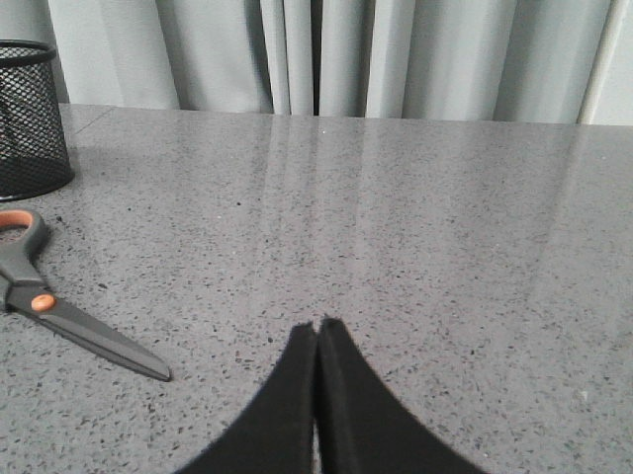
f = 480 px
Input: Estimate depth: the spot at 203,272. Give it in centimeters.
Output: It's about 27.8 cm away.
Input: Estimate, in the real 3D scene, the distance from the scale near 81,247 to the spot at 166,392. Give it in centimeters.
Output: I can't find the scale in this picture.
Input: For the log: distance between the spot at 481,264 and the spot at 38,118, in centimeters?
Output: The distance is about 31.6 cm.
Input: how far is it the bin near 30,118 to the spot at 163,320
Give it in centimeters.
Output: Estimated: 20.1 cm.
